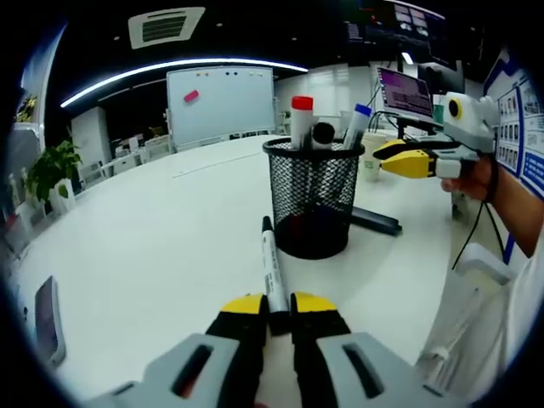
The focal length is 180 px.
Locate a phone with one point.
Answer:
(46, 309)

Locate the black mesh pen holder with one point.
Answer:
(313, 202)

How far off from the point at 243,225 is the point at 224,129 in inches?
50.34

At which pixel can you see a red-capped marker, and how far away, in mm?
(300, 116), 100 mm

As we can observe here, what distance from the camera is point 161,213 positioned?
0.258 m

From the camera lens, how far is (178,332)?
9.2 cm

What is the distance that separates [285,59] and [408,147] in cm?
561.0

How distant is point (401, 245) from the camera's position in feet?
0.523

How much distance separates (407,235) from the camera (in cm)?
17.1

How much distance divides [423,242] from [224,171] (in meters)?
0.446

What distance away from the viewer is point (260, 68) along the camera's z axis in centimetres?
119.0

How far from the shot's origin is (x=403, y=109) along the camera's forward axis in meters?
0.595

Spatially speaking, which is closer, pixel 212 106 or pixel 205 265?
pixel 205 265

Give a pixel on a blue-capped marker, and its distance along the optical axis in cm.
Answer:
[357, 126], 12.4 cm

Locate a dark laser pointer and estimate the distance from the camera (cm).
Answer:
(373, 222), 18.7 cm

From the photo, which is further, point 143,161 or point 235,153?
point 143,161

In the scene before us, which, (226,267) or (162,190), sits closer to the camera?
(226,267)

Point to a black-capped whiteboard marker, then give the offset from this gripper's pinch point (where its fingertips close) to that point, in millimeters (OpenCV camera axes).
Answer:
(272, 263), offset (-3, -4, 17)

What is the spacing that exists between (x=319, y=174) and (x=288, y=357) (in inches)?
4.89

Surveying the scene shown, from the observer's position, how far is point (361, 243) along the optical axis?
0.564 feet

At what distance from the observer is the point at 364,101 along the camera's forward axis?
3750 mm

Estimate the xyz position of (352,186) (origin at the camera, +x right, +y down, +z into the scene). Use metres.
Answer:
(0.060, -0.017, 0.137)

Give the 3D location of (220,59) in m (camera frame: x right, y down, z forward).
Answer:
(-1.373, -3.479, 2.984)
